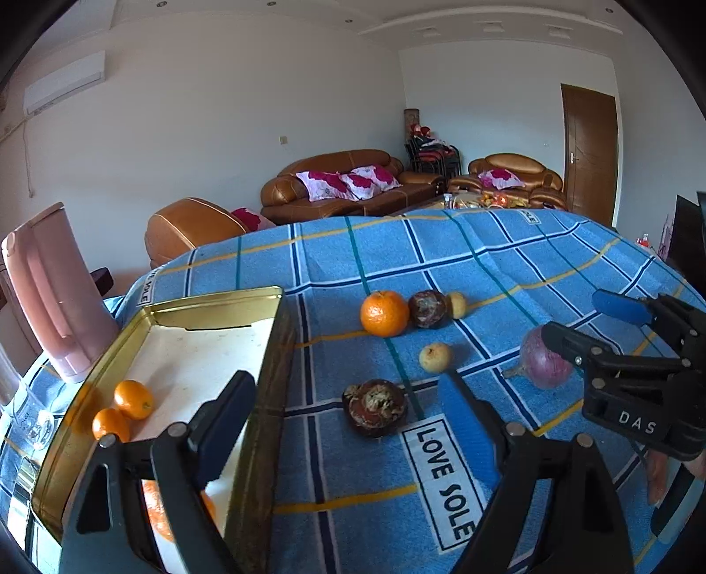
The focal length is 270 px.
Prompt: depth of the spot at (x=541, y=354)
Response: The camera is 156 mm from the spot at (x=541, y=354).

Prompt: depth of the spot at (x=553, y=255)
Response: The camera is 313 mm from the spot at (x=553, y=255).

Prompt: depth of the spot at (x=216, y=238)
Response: The camera is 1058 mm from the spot at (x=216, y=238).

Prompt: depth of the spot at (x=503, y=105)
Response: The camera is 2608 mm from the spot at (x=503, y=105).

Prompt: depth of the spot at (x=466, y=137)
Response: The camera is 3243 mm from the spot at (x=466, y=137).

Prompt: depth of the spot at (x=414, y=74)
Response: The camera is 3113 mm from the spot at (x=414, y=74).

